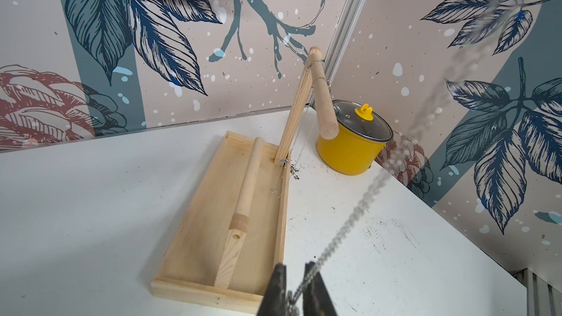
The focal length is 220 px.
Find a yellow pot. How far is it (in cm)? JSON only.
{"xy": [348, 152], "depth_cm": 51.7}
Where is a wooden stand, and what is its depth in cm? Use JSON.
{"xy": [206, 278], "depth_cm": 29.2}
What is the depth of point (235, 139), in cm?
47.6
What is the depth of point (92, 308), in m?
0.24
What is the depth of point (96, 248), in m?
0.28
